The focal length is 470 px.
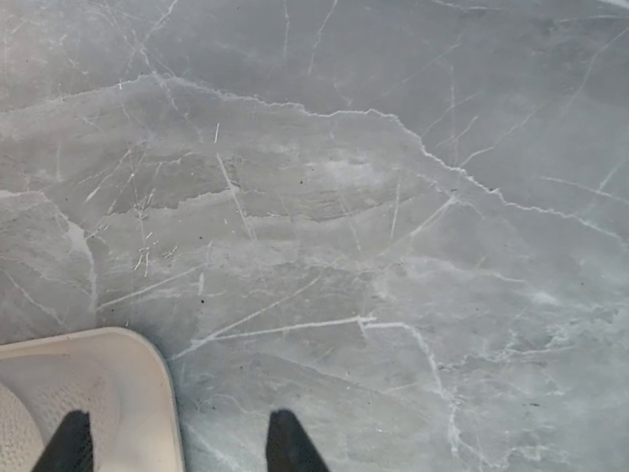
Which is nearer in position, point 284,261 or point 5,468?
point 5,468

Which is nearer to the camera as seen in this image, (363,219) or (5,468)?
(5,468)

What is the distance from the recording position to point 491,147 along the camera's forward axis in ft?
0.914

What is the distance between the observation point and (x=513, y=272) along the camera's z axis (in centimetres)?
27.6

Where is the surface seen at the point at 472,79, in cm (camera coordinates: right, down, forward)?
(8.2, -8.2, 28.0)

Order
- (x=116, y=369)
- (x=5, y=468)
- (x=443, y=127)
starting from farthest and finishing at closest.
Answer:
1. (x=443, y=127)
2. (x=116, y=369)
3. (x=5, y=468)

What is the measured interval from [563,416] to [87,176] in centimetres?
27.3

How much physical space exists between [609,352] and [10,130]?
34.9 cm

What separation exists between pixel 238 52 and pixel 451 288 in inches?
6.68

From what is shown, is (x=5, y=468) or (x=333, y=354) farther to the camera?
(x=333, y=354)

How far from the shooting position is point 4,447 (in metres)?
0.162

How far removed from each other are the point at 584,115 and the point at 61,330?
1.008 ft

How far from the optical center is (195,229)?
0.269 meters

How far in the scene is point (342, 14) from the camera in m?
0.280

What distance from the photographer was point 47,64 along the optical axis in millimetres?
270

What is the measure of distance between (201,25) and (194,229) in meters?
0.121

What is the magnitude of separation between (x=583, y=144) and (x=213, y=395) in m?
0.228

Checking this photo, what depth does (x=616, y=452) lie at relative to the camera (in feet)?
0.896

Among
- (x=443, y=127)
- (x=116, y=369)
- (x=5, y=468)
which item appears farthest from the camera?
(x=443, y=127)

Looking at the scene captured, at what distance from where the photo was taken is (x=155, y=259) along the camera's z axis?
0.878 feet

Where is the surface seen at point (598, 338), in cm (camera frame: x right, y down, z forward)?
(12.7, 4.2, 27.6)

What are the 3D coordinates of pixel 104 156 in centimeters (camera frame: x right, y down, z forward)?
(-13.0, -4.6, 26.9)

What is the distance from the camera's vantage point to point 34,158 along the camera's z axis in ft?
0.877
